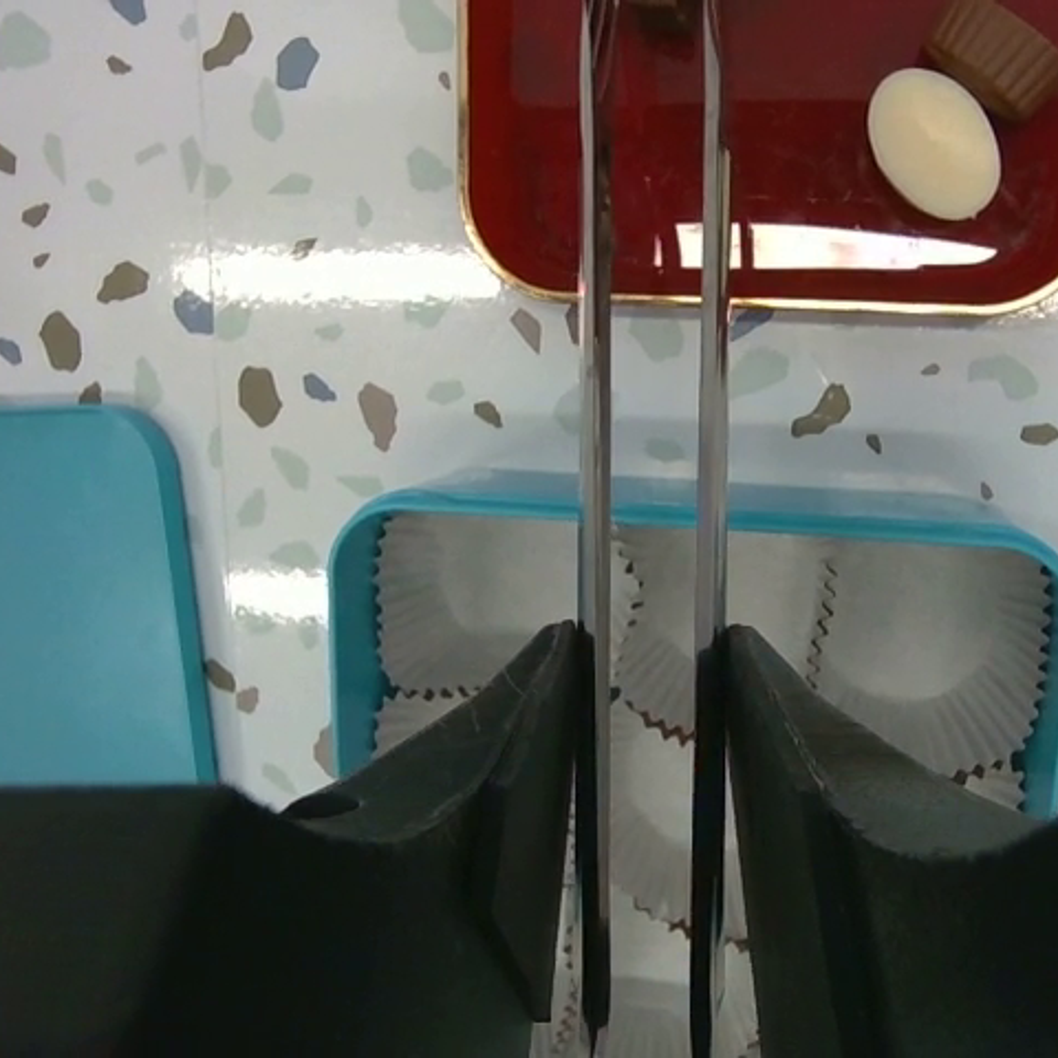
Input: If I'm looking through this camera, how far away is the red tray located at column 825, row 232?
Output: Estimated at 238mm.
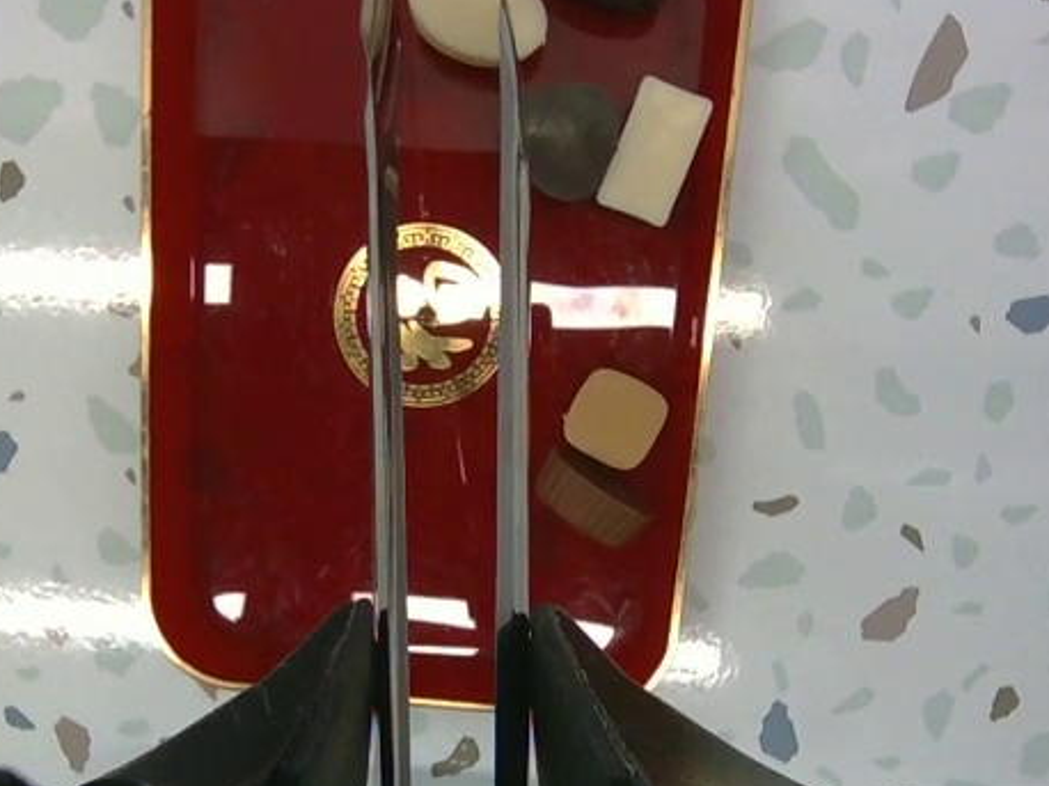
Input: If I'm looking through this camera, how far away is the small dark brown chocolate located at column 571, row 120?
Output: Estimated at 247mm.
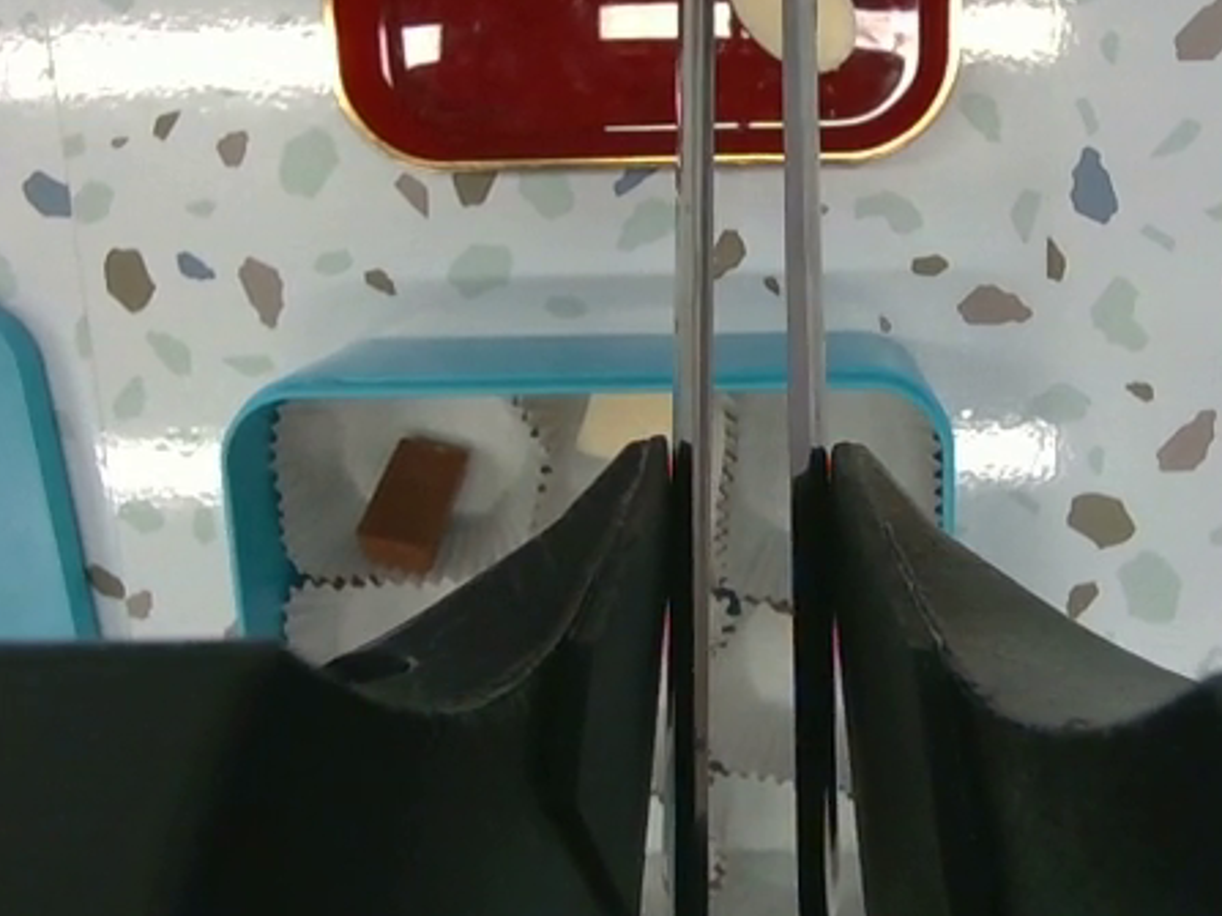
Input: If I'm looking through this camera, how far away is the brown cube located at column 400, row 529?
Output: Estimated at 293mm.
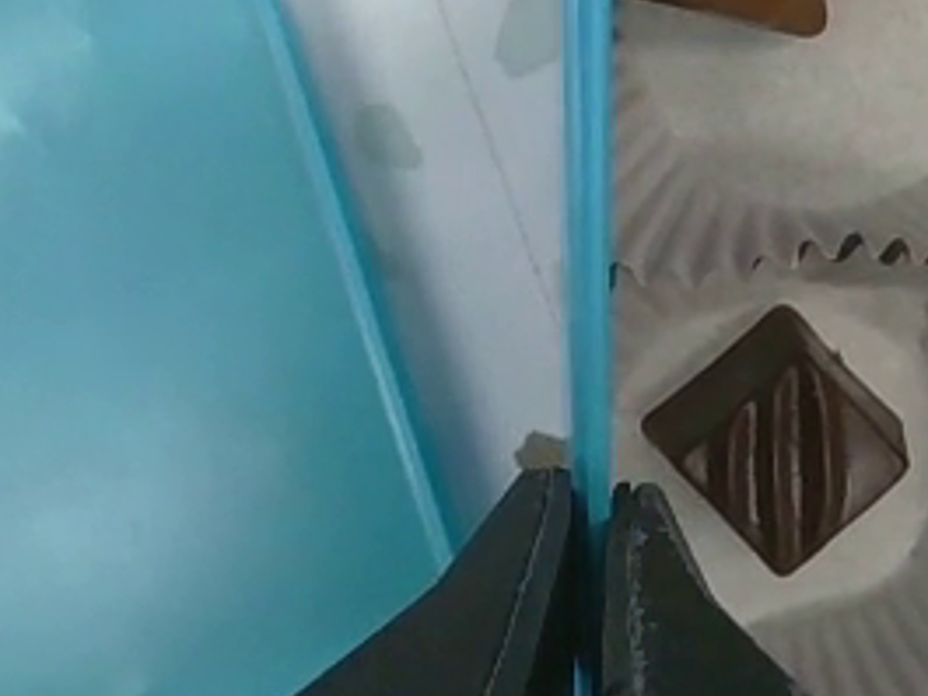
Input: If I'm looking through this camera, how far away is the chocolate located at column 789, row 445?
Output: Estimated at 175mm.
